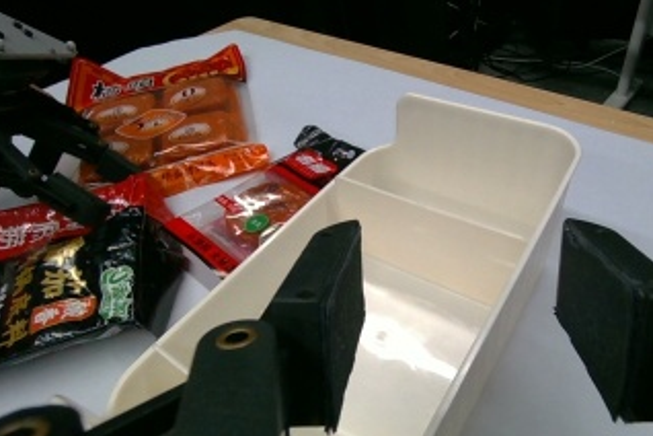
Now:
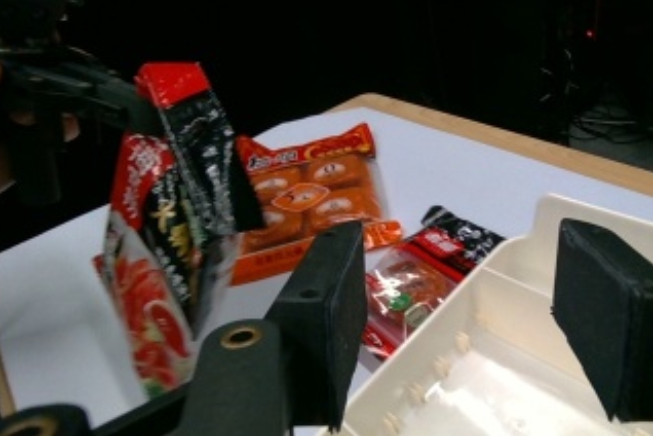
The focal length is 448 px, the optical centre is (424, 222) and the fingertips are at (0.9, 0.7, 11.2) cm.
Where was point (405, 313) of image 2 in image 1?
[261, 235]
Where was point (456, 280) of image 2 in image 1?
[314, 194]
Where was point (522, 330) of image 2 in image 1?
[385, 241]
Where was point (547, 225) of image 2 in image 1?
[409, 129]
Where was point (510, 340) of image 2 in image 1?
[375, 254]
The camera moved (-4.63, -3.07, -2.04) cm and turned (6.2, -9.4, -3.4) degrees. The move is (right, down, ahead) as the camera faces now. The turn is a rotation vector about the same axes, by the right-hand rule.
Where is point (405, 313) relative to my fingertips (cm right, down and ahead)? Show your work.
Match in image 1: (261, 235)
Lens distortion: small
Corrected for the turn = (261, 235) rotated by (-6.2, 9.4, 3.4) degrees = (337, 275)
Shift in x = 337 - 405 = -68 px
Pixels from centre = 337 - 424 = -87 px
Depth = (focal length × move right - pixels from centre × move ahead) / shift = (448 × (-4.63) - (-87) × (-2.04)) / (-68) = (-2074.24 - 177.48) / (-68) = -2251.72 / (-68) = 33.1 cm
Right of the camera = (x - centre x) × depth / focal length = (405 - 424) × 33.1 / 448 = -1.4 cm
Down from the camera = (y - centre y) × depth / focal length = (313 - 222) × 33.1 / 448 = 6.7 cm
From the fingertips = (right, down, depth) - fingertips = (-1.4, 6.7, 33.1) - (0.9, 0.7, 11.2) = (-2.3, 6.0, 21.9) cm
Between the fingers? no
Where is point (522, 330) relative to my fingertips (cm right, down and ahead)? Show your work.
Match in image 1: (385, 241)
Lens distortion: small
Corrected for the turn = (385, 241) rotated by (-6.2, 9.4, 3.4) degrees = (456, 290)
Shift in x = 456 - 522 = -66 px
Pixels from centre = 456 - 424 = 32 px
Depth = (focal length × move right - pixels from centre × move ahead) / shift = (448 × (-4.63) - 32 × (-2.04)) / (-66) = (-2074.24 - (-65.28)) / (-66) = -2008.96 / (-66) = 30.4 cm
Right of the camera = (x - centre x) × depth / focal length = (522 - 424) × 30.4 / 448 = 6.6 cm
Down from the camera = (y - centre y) × depth / focal length = (330 - 222) × 30.4 / 448 = 7.3 cm
From the fingertips = (right, down, depth) - fingertips = (6.6, 7.3, 30.4) - (0.9, 0.7, 11.2) = (5.7, 6.6, 19.2) cm
Between the fingers? no
